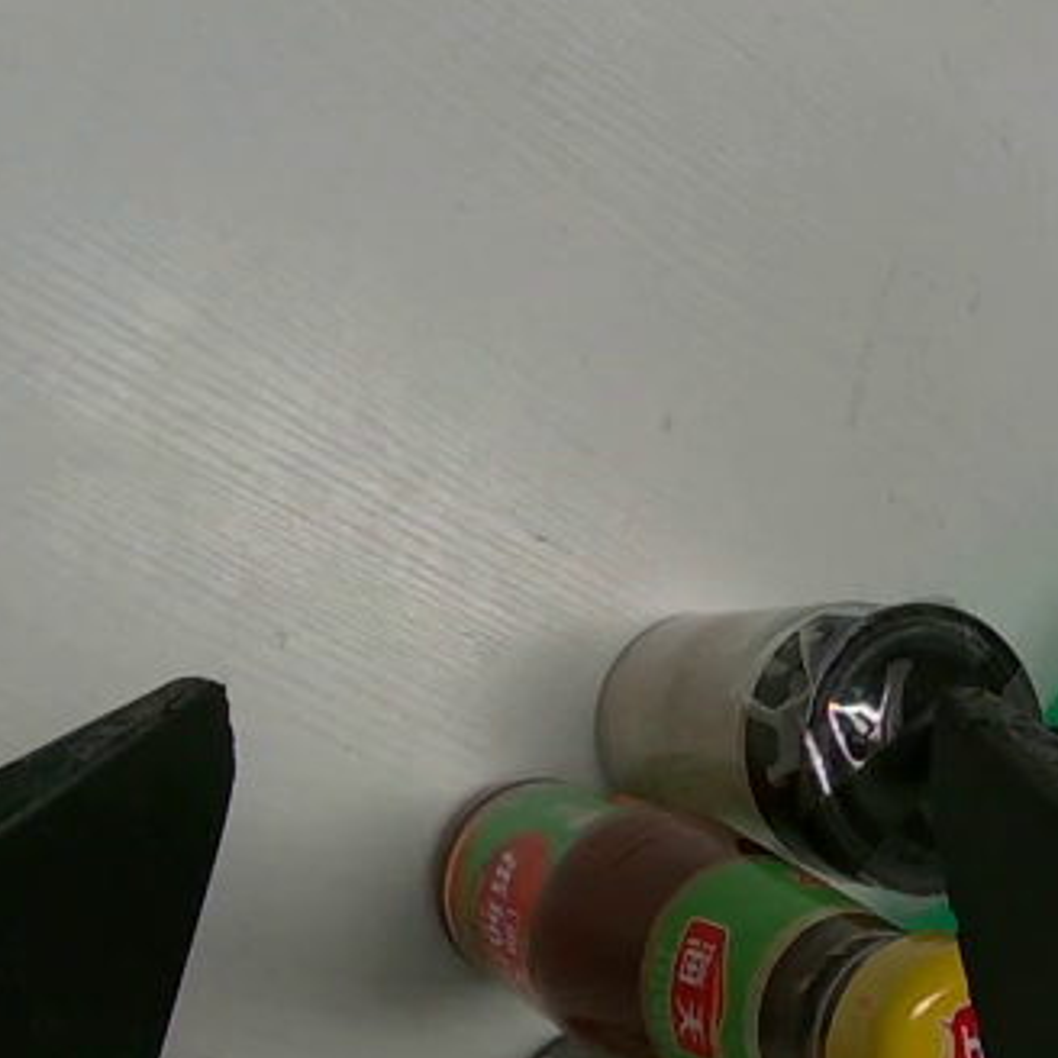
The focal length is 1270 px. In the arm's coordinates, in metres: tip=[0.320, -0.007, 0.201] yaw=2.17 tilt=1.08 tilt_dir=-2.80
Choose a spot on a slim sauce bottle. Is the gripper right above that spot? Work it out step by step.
Slim sauce bottle: at (649, 927)
Going straight down, the gripper lands at: (280, 727)
Error right in the picture ≈ 0.042 m
Error up in the picture ≈ -0.036 m
Picture right, in the arm's axes = (cos(yaw), sin(yaw)) = (cos(2.17), sin(2.17)) = (-0.564, 0.826)
Picture up, in the arm's axes = (-sin(yaw), cos(yaw)) = (-0.826, -0.564)
Move = error right × picture right + error up × picture up = 0.042 × (-0.564, 0.826) + (-0.036) × (-0.826, -0.564) = (0.006, 0.055) m
Goal = tip + move = (0.320, -0.007) + (0.006, 0.055) = (0.326, 0.048) m
Length of the move = √(0.006² + 0.055²) = 0.055 m
Lined up (within 0.02 m)? 0.055 ≥ 0.02, so no
